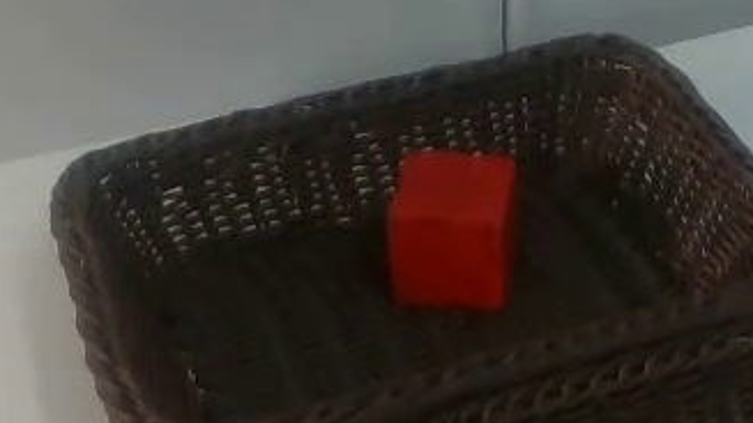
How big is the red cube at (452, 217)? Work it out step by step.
Actual size ≈ 6.6 cm
Edge pixels: (452, 152), (452, 306)
Size in the image = 306 − 152 = 154 px
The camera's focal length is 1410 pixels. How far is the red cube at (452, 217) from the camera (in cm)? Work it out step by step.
Distance from the camera = focal length × actual size / size in the image = 1410 × 6.6 / 154 = 60.4 cm
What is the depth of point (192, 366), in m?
0.59
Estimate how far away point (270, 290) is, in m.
0.62
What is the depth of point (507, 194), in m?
0.59
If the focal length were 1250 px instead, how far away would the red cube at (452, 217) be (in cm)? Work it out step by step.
Distance from the camera = focal length × actual size / size in the image = 1250 × 6.6 / 154 = 53.6 cm
